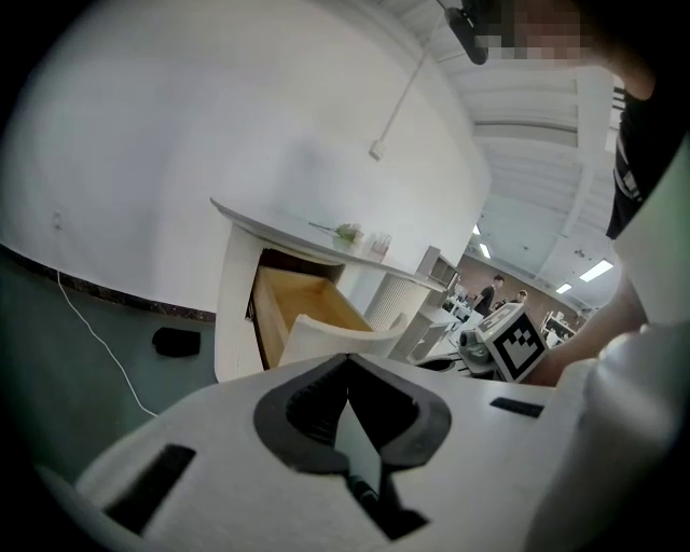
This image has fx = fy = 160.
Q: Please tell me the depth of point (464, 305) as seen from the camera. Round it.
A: Seen from the camera, point (464, 305) lies at a depth of 363 cm.
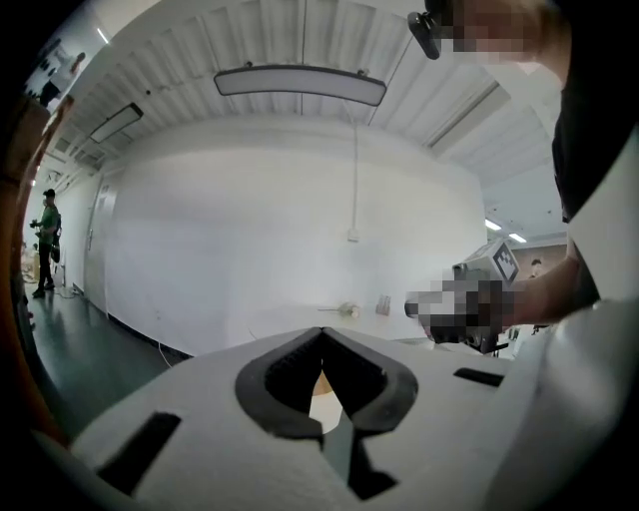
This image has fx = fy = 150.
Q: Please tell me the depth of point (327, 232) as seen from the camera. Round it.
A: Seen from the camera, point (327, 232) lies at a depth of 121 cm.
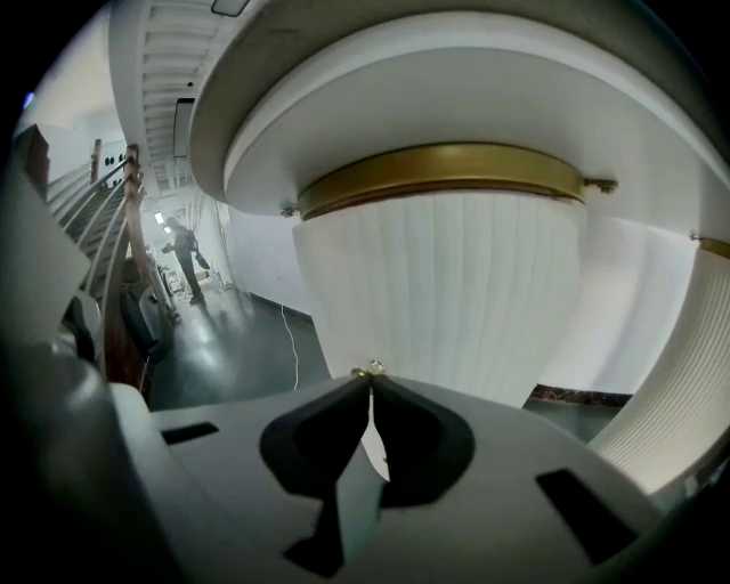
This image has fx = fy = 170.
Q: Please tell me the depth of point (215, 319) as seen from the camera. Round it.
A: Seen from the camera, point (215, 319) lies at a depth of 163 cm.
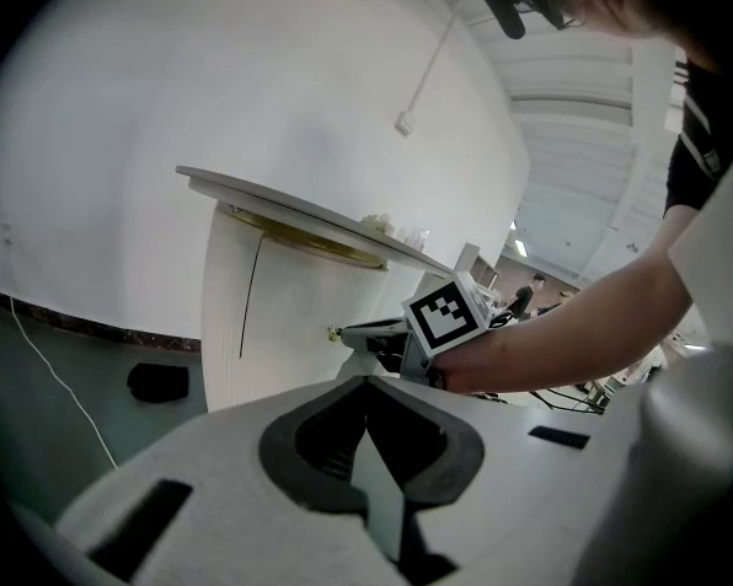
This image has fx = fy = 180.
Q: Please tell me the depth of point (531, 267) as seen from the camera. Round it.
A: Seen from the camera, point (531, 267) lies at a depth of 478 cm.
